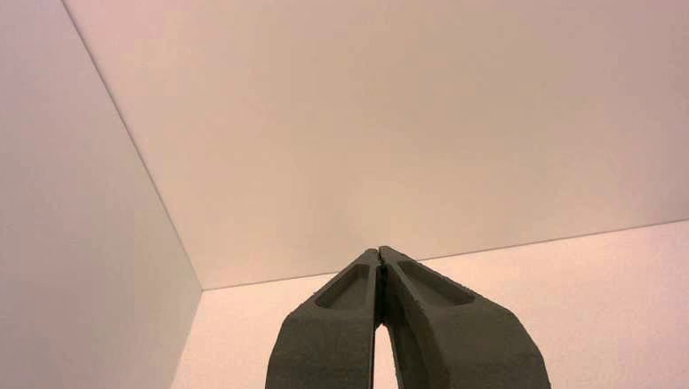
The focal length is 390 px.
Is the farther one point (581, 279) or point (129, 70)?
point (581, 279)

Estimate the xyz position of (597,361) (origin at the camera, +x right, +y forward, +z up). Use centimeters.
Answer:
(30.4, 44.9, -20.0)

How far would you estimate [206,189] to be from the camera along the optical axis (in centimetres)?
54.9

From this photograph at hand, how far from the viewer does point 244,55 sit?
0.455 m

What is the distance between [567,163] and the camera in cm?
52.8

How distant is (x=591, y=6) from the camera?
0.422 meters

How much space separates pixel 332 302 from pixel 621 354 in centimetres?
51.8

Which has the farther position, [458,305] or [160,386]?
[160,386]

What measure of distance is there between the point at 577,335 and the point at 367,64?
1.409 ft

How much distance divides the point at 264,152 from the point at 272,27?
0.517 ft

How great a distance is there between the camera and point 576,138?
20.02 inches

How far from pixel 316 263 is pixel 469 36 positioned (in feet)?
1.289

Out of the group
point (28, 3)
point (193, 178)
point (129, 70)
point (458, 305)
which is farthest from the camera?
point (193, 178)

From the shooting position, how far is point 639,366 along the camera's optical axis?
43.4 centimetres

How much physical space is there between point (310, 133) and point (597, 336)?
1.468 ft

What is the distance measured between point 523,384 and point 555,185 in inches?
21.77

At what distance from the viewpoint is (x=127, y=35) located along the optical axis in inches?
17.61

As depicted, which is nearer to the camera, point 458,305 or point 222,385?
point 458,305

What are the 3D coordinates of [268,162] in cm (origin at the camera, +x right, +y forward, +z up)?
(-10.3, 52.6, 4.4)

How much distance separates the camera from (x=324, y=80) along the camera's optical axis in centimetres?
46.7

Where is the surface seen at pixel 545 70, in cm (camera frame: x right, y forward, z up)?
(24.3, 45.9, 15.1)

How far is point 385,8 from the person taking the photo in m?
0.425

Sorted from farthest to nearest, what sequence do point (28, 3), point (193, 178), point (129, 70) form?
point (193, 178), point (129, 70), point (28, 3)
